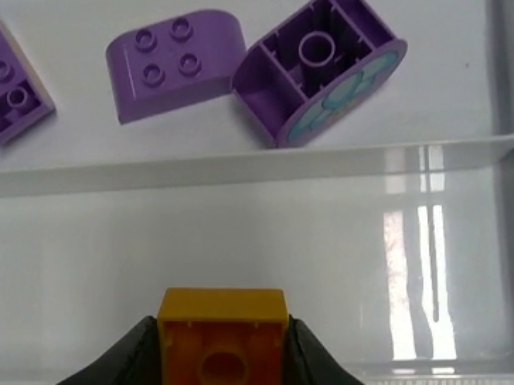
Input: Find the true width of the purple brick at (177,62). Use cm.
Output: 3.5 centimeters
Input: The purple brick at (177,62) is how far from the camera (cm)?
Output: 22.8 centimeters
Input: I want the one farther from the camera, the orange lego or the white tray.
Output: the white tray
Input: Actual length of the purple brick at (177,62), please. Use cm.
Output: 6.0 centimeters
